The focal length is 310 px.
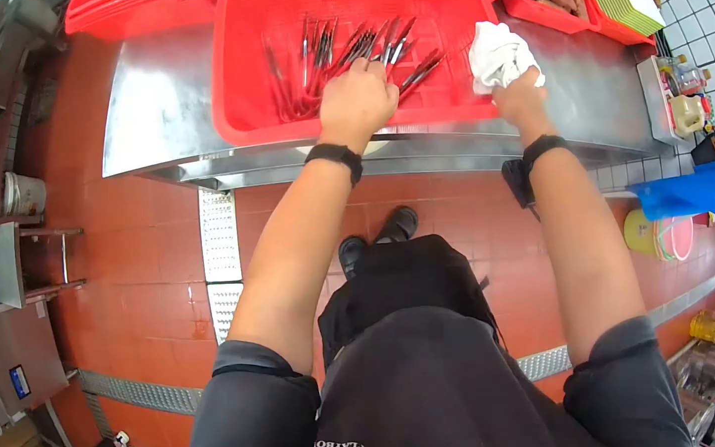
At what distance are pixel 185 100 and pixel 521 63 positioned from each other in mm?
666

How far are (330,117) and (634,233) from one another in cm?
224.9

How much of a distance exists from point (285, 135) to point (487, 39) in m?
0.368

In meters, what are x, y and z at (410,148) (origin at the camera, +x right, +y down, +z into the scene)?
(0.170, -0.245, 0.965)

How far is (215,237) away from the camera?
4.505 feet

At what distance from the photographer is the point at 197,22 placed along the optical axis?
527mm

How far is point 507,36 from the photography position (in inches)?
15.73

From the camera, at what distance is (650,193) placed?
846mm

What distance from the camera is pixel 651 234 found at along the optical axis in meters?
1.302

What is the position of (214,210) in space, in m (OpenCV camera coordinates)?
(-0.688, -0.067, 1.363)

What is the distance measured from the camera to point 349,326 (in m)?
0.529

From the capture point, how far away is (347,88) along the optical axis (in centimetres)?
36.3

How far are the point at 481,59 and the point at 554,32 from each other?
0.493 m

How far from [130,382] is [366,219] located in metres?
1.840

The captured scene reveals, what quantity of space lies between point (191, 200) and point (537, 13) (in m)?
1.578

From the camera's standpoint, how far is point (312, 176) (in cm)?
31.6

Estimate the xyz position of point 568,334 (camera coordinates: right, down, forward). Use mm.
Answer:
(195, 101, 220)

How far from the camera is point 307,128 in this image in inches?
18.21
